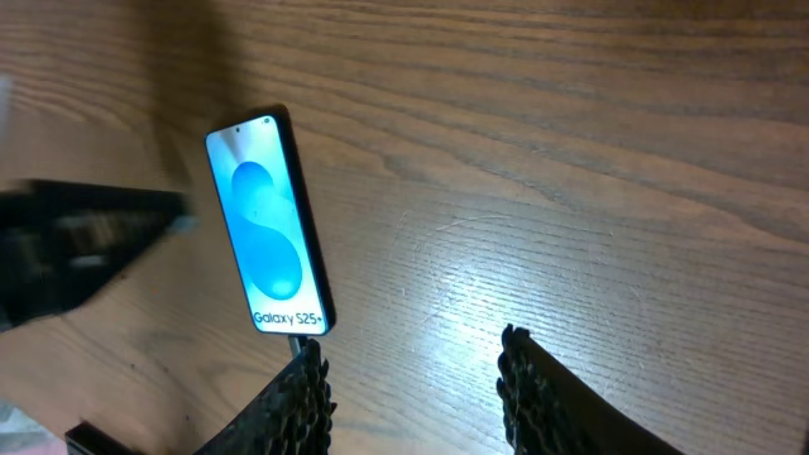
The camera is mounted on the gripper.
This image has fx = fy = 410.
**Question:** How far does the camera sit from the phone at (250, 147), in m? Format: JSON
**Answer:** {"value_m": 0.277}

